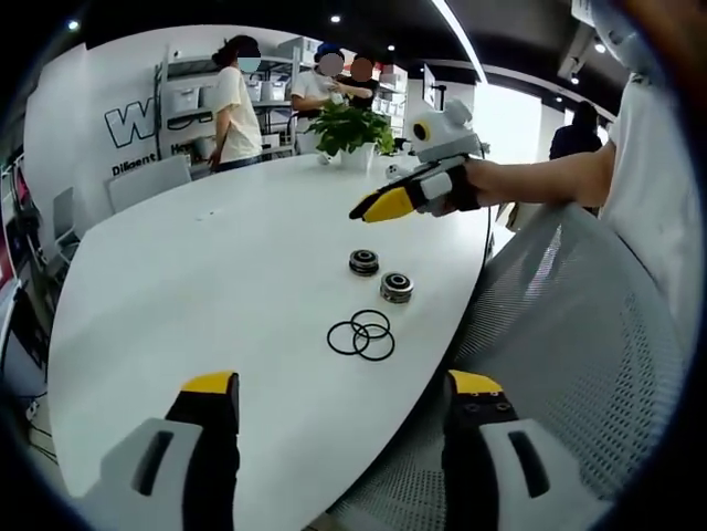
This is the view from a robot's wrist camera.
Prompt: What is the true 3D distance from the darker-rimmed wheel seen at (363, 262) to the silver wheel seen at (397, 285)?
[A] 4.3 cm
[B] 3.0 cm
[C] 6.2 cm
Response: C

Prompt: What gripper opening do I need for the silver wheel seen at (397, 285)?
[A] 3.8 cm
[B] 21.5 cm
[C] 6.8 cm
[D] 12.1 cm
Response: A

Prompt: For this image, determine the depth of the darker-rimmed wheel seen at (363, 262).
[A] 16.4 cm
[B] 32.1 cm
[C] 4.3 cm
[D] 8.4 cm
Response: B

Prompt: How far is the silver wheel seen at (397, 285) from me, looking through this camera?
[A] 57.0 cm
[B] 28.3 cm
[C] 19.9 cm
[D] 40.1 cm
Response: B

